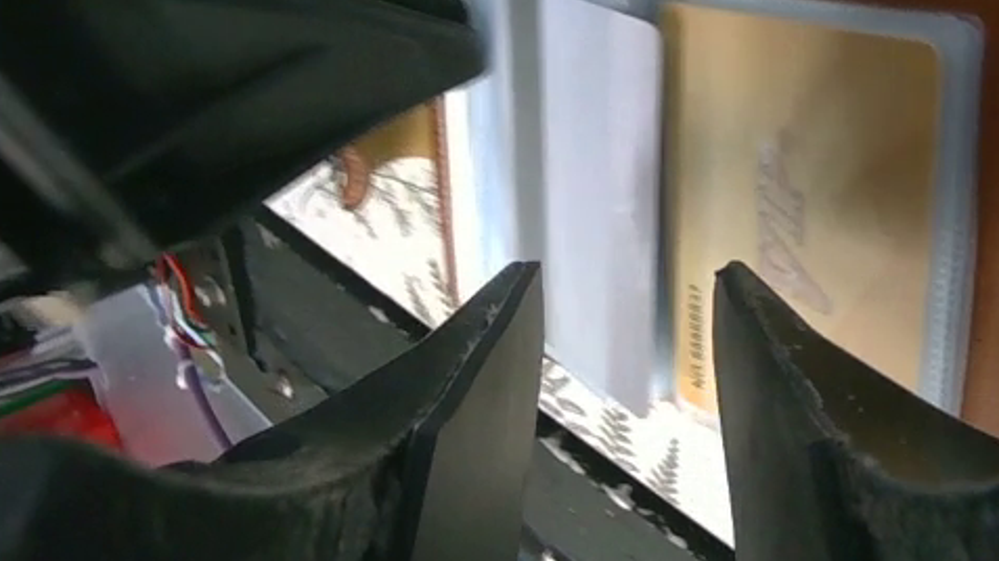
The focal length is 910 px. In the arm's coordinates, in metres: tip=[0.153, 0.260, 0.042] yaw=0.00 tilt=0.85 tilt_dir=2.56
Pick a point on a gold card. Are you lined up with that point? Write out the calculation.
Gold card: at (803, 101)
Spot straight below the gripper: (763, 203)
Error right in the picture: about 0.007 m
Error up in the picture: about 0.023 m
Picture right, in the arm's axes = (cos(yaw), sin(yaw)) = (cos(0.00), sin(0.00)) = (1.000, 0.000)
Picture up, in the arm's axes = (-sin(yaw), cos(yaw)) = (0.000, 1.000)
Move = error right * picture right + error up * picture up = 0.007 * (1.000, 0.000) + 0.023 * (0.000, 1.000) = (0.007, 0.023) m
New position = tip + move = (0.153, 0.260) + (0.007, 0.023) = (0.160, 0.283) m
Length of the move = sqrt(0.007^2 + 0.023^2) = 0.024 m
Lined up (within 0.02 m)? 0.024 >= 0.02, so no
